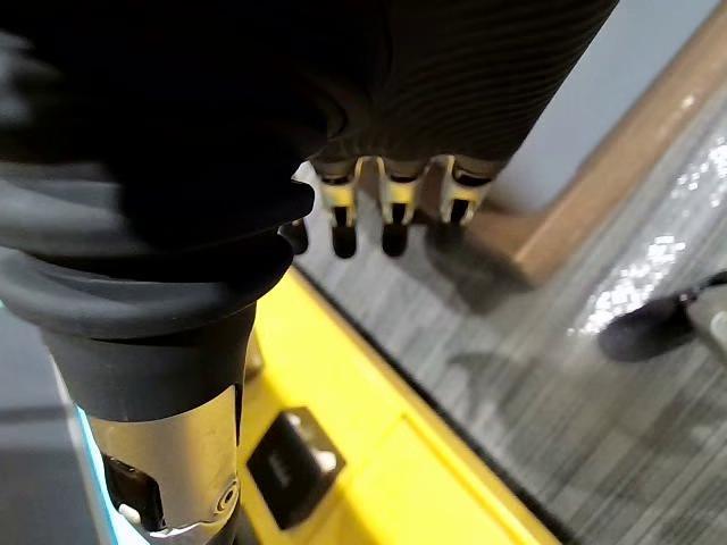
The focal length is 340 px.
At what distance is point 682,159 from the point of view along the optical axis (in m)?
0.504

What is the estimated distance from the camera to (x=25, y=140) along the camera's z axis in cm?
4.2

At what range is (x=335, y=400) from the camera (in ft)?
1.801

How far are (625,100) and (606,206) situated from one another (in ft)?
0.640

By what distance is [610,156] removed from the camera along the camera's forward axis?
46.2 cm

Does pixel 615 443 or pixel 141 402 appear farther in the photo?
pixel 615 443

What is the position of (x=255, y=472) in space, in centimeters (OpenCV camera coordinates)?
(-16.4, 30.2, 55.7)

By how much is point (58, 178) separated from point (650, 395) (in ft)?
2.162

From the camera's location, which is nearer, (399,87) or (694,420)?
(399,87)

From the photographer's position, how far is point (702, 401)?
460 mm

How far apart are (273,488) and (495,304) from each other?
478 millimetres

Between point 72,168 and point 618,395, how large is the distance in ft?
2.138

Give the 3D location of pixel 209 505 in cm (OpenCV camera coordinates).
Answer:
(-3.9, 5.9, 9.2)

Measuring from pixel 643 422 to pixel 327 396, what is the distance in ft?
1.505

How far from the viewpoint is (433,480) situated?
0.450 metres

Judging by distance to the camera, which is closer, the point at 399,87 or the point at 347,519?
the point at 399,87

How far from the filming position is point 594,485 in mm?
507

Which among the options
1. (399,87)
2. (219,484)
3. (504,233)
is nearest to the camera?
(399,87)

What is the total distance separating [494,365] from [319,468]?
33.7cm

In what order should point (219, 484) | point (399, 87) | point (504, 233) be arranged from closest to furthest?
1. point (399, 87)
2. point (219, 484)
3. point (504, 233)

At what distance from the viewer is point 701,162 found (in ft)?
1.611

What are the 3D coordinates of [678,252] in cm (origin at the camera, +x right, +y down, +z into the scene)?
(46.1, -4.8, 49.4)

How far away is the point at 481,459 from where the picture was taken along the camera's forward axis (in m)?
0.589
